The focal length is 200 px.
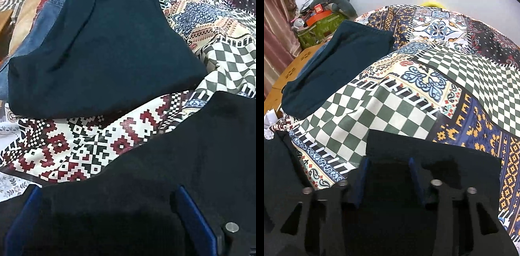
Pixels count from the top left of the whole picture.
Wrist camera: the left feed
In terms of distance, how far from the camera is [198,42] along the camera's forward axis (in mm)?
263

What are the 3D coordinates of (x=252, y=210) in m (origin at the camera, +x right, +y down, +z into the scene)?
(0.085, 0.053, 0.103)

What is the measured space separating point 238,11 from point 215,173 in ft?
1.571

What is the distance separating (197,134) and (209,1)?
1.509 feet

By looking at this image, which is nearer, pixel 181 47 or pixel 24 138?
pixel 24 138

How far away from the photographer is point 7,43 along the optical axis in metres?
0.431

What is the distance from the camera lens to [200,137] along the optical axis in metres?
0.139

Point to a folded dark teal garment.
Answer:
(102, 48)

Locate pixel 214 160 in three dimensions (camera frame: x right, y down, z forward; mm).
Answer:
(61, 22, 127)

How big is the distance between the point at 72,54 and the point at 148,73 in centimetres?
10.5

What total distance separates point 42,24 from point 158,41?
0.622 feet

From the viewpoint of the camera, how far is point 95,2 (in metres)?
0.283

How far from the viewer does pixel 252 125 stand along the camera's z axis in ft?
0.446

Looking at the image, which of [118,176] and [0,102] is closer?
[118,176]

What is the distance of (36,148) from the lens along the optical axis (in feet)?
0.624

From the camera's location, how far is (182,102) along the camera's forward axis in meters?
0.214

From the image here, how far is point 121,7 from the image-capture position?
30.3cm

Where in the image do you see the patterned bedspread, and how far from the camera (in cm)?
(77, 146), 20.2 cm

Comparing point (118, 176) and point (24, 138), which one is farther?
point (24, 138)
